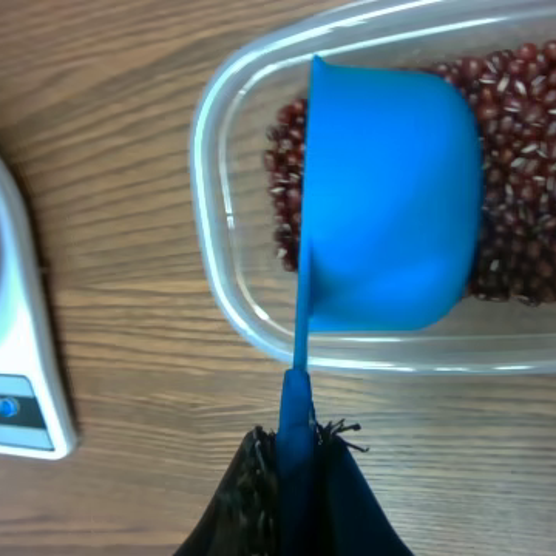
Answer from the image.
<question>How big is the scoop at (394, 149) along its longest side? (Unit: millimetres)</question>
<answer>That's around 73mm.</answer>
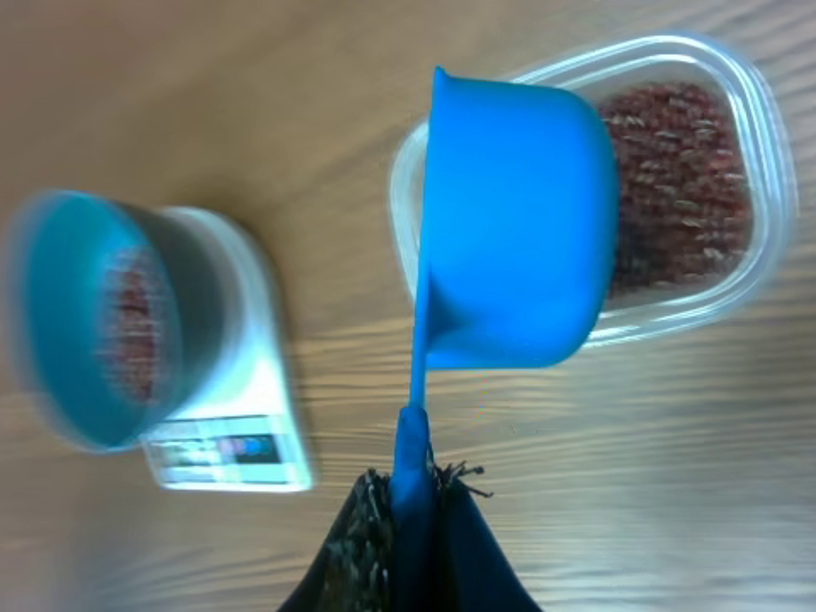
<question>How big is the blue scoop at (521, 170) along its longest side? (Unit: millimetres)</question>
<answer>That's around 73mm.</answer>
